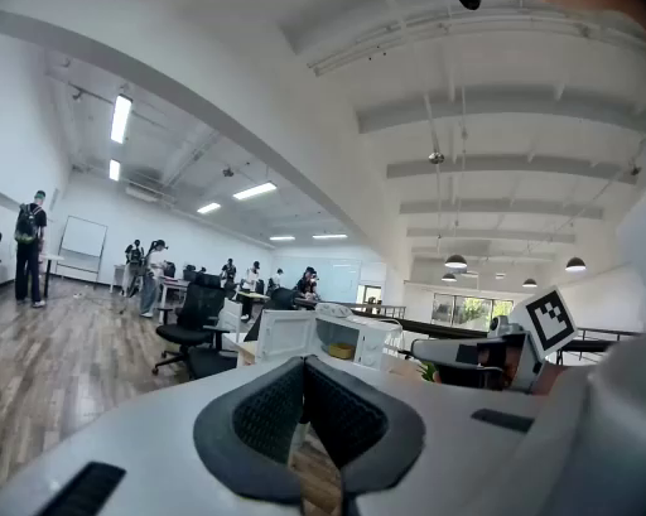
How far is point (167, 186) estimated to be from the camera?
4009mm

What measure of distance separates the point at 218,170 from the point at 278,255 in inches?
115.05

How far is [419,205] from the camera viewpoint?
440.6cm

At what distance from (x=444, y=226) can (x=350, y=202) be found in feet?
11.67

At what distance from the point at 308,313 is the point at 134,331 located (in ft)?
9.59

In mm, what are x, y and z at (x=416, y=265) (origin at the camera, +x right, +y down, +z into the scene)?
(2945, 221, 5747)

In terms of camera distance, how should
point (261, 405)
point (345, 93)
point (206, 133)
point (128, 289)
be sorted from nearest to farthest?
point (261, 405), point (345, 93), point (206, 133), point (128, 289)

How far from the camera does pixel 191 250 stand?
4.62 m

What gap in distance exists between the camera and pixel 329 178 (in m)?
2.15

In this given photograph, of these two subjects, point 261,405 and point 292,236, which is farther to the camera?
point 292,236

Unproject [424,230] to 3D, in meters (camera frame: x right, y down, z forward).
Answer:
(2.848, -0.784, 5.092)

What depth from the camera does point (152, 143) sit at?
253.8 cm

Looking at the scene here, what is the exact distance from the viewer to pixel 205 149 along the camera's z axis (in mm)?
2919

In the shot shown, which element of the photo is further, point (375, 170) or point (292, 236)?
point (292, 236)

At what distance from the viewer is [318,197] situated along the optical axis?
7.129 feet

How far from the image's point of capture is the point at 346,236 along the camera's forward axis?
5.55 m

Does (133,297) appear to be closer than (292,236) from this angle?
Yes

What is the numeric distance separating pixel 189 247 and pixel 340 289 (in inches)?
176.80

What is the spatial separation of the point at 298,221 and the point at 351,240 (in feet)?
5.55

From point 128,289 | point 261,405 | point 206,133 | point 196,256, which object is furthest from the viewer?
point 196,256

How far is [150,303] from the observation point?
8.929 ft

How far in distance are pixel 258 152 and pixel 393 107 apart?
2.13 metres

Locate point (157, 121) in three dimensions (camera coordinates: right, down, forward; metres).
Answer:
(-2.643, -2.311, 2.075)
